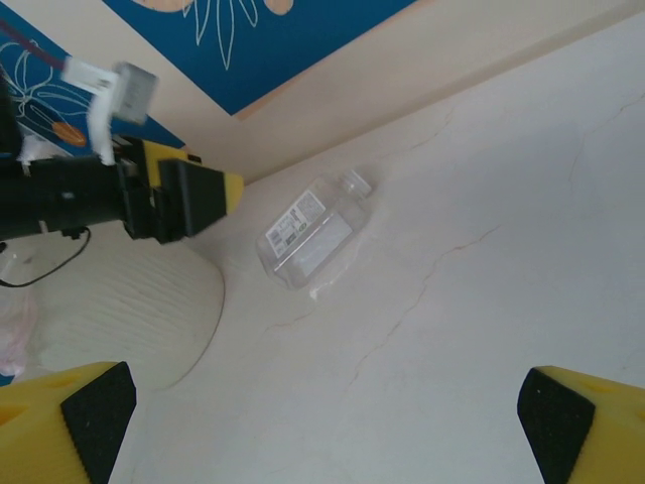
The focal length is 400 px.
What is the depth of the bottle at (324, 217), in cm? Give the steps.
Real size ≈ 16.3 cm
Edge pixels: (268, 275), (363, 178)
Apparent size = √((363 - 268)² + (275 - 178)²) = 136 px
Distance from the camera = focal length · real size / apparent size = 400 · 16.3 / 136 = 47.9 cm
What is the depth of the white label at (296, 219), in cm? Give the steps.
Real size ≈ 8.3 cm
Edge pixels: (271, 246), (317, 199)
Apparent size = √((317 - 271)² + (246 - 199)²) = 66 px
Distance from the camera = focal length · real size / apparent size = 400 · 8.3 / 66 = 50.3 cm
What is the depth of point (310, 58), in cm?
50.4
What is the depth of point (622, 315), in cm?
27.6
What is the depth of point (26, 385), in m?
0.077
